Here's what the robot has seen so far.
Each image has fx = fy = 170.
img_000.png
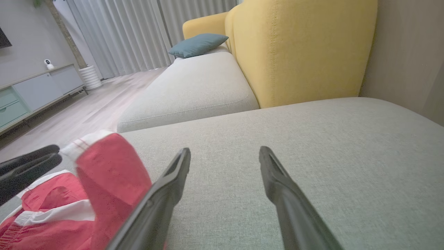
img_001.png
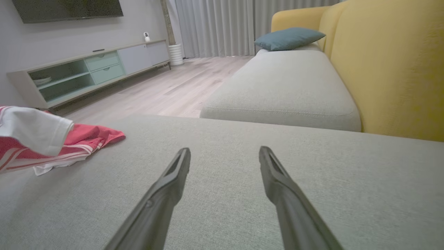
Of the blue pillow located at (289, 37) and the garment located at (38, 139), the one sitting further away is the blue pillow.
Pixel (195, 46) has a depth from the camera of 3.89 metres.
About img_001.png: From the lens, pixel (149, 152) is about 0.37 metres away.
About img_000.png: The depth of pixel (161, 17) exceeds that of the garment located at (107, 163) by 2.99 metres.
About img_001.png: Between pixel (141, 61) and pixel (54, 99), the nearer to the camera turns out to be pixel (54, 99).
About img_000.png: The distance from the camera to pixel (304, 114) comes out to 0.37 metres.
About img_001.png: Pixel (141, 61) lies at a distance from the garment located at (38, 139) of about 2.67 metres.
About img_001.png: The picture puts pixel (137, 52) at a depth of 2.44 metres.
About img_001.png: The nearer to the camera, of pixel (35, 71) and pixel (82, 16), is pixel (35, 71).
